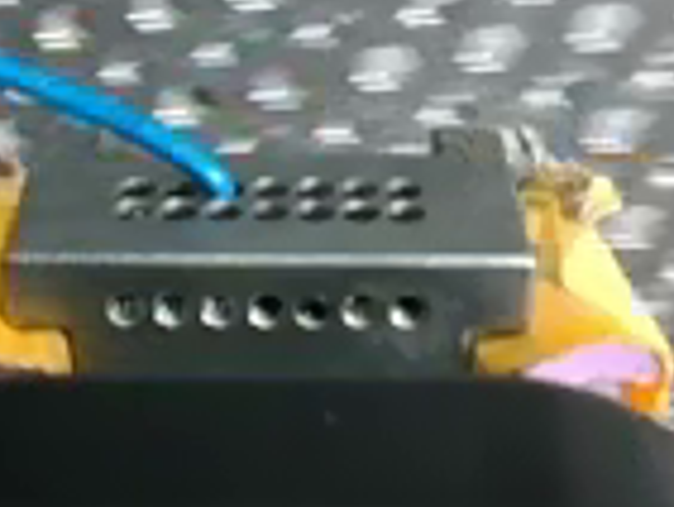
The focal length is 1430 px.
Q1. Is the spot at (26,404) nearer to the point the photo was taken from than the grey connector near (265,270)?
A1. yes

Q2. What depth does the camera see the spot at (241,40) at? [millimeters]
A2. around 271 millimeters

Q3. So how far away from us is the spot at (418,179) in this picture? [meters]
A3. around 0.126 meters

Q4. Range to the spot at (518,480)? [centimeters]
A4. around 8.3 centimeters

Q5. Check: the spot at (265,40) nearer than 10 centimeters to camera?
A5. no

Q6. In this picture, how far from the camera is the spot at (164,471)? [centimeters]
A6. around 8.3 centimeters

